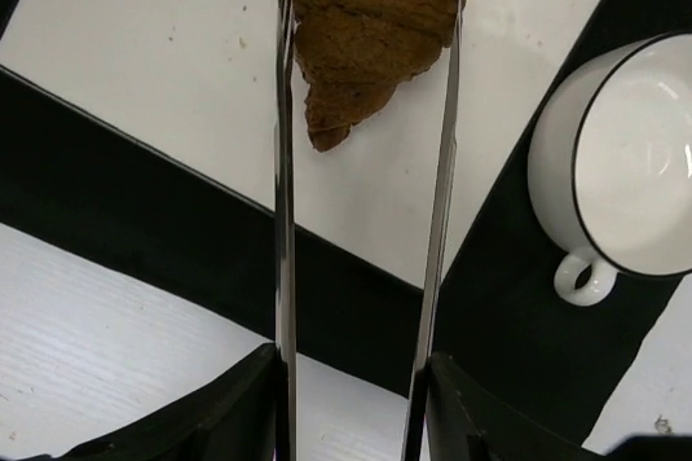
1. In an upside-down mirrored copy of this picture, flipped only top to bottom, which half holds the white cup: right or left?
right
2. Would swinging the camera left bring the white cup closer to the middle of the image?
no
